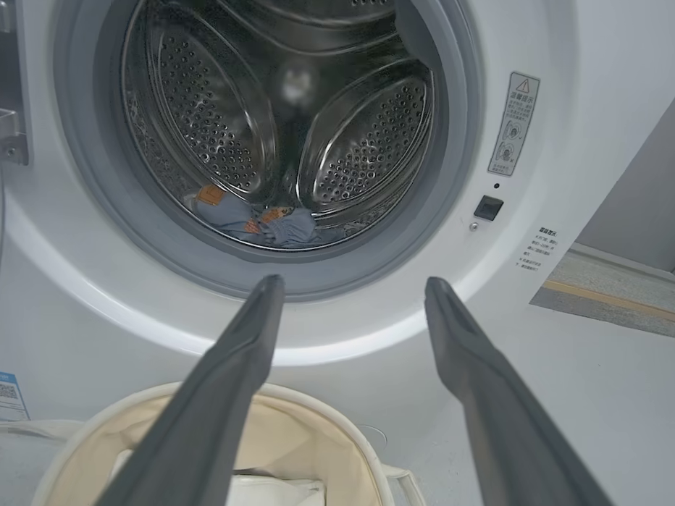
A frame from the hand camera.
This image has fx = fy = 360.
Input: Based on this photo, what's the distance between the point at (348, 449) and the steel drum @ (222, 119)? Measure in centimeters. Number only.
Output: 53.0
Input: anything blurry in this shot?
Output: Yes, the gripper fingers in the foreground look soft.
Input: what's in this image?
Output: A two-fingered gripper faces an open front-loading washing machine with a few grey-blue and orange fabric items in the drum, and a cream-lined basket sits below.
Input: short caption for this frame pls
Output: Robot gripper in front of an open washing machine with small laundry items inside.
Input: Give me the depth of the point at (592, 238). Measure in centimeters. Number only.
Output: 142.1
